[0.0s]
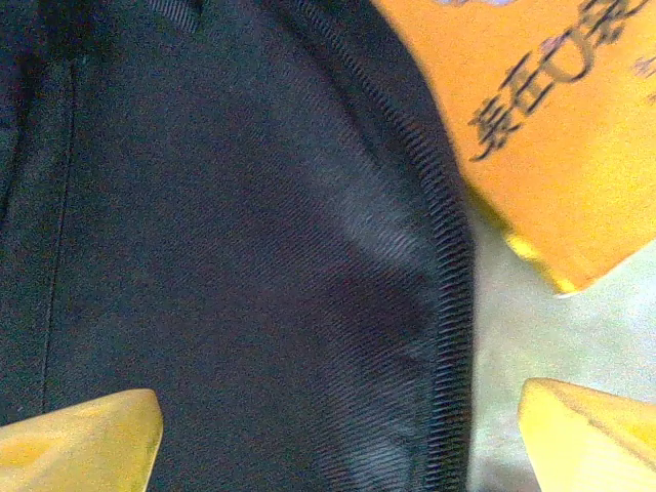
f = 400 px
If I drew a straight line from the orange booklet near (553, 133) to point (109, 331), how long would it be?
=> Estimated: 21.2 cm.
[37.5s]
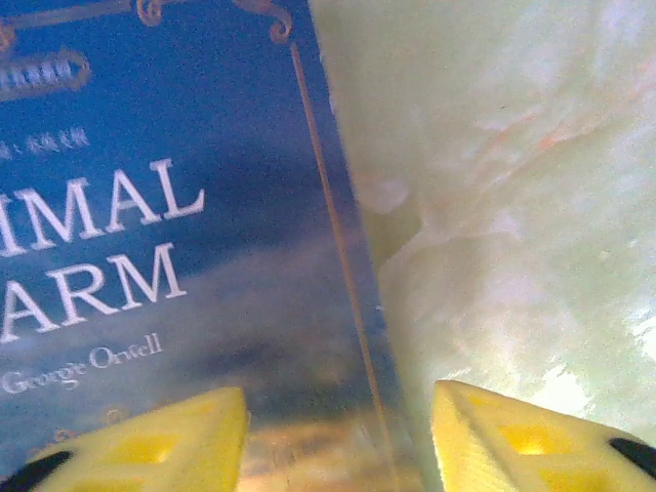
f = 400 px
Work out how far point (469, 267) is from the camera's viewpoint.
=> 11.0 cm, roughly.
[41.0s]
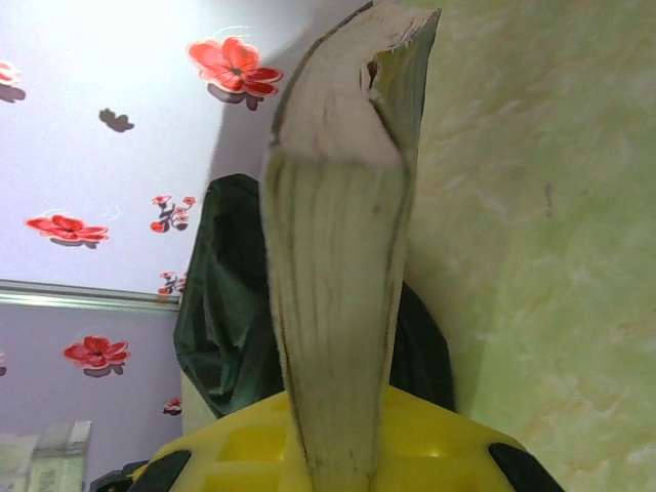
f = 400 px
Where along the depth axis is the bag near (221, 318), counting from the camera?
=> 44.6 cm or so.
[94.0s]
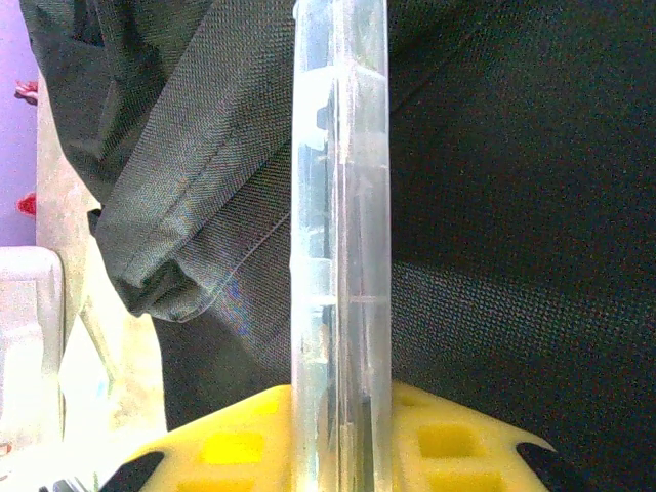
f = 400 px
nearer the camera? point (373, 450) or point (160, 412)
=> The nearer one is point (373, 450).
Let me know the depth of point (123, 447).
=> The camera is 35.9 cm from point (123, 447).
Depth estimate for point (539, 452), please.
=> Maybe 6.0 cm.
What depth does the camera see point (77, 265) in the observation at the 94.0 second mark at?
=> Roughly 44.5 cm.
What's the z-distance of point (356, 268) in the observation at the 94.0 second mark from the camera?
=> Depth: 6.7 cm.
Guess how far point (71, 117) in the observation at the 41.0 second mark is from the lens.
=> 50.8 cm.
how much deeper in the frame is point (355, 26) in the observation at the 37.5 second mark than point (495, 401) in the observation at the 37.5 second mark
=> 2.9 cm behind.
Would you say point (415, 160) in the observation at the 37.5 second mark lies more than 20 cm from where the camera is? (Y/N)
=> N
